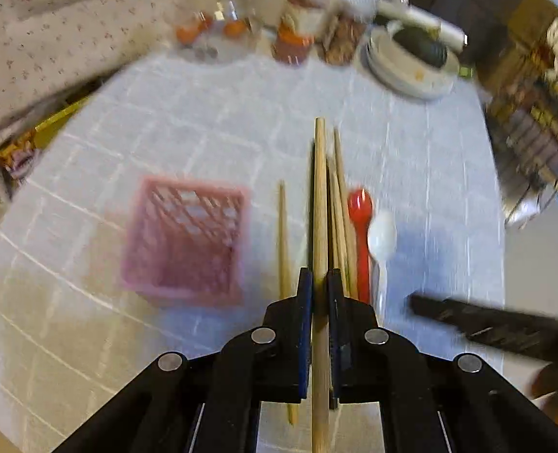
Measured from the camera, is the spot at (520,326) farther than the spot at (199,125)?
Nope.
Along the viewing direction, how far away is the spot at (134,41)? (Unit: m) A rough figure will do.
0.47 metres.
From this vantage point, how far off is the spot at (372,161)? (Unit: m) A rough figure will do.
0.36 metres.
Please tell me the depth of the spot at (276,111) as seen from the camera. (Unit: m) A rough figure will do.
0.36 metres.
